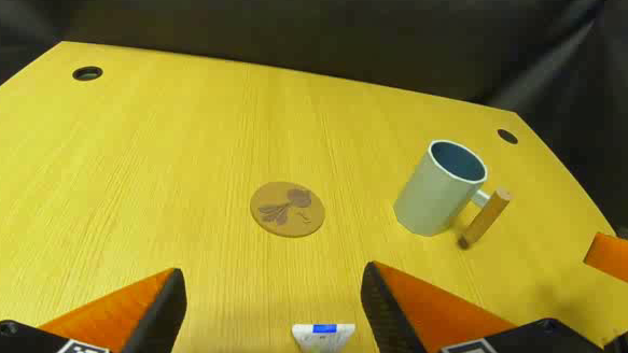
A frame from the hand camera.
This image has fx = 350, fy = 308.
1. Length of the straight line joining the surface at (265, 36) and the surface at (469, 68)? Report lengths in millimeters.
Close to 427 millimeters.
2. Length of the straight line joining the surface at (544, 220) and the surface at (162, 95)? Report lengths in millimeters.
Close to 614 millimeters.
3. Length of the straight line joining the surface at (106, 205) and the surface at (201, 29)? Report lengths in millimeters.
Close to 402 millimeters.
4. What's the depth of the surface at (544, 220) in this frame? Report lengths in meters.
Estimated at 0.442 meters.
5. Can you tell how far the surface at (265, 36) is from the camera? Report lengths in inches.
Somewhere near 21.7 inches.
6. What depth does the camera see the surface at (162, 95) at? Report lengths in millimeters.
Approximately 449 millimeters.
